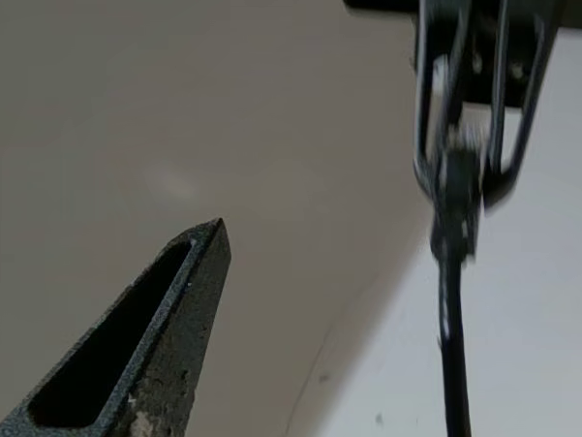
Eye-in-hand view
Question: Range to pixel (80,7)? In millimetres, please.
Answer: Approx. 530 millimetres.

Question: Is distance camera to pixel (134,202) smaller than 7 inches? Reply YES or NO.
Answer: NO.

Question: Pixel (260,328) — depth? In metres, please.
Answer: Approx. 0.428 metres.

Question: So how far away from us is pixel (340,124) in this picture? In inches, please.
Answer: Approx. 19.1 inches.

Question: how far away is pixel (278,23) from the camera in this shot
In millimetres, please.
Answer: Approx. 522 millimetres.

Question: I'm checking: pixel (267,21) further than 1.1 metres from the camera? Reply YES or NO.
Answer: NO.

